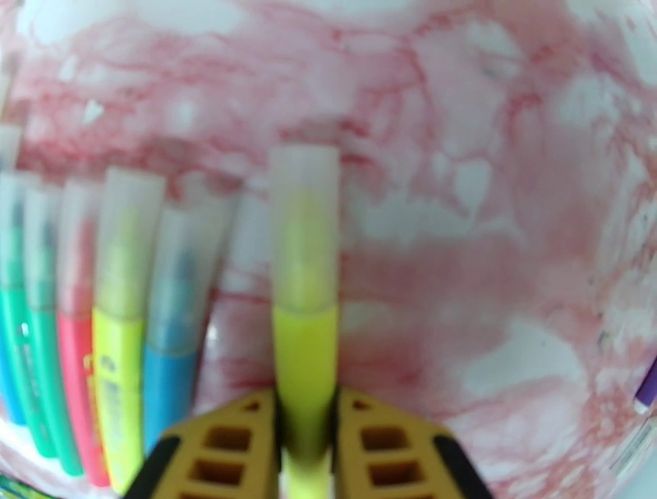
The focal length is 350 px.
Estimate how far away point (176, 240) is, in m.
0.08
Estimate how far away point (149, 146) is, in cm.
7.8
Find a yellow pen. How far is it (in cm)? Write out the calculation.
Location: (304, 188)
Edge pixels: (273, 322), (337, 322)
Span in the image = 337 - 273 = 64 px
Actual span ≈ 1.5 cm
Depth = focal length × actual span / span in the image = 350 × 1.5 / 64 = 8.2 cm
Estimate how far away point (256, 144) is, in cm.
7.8
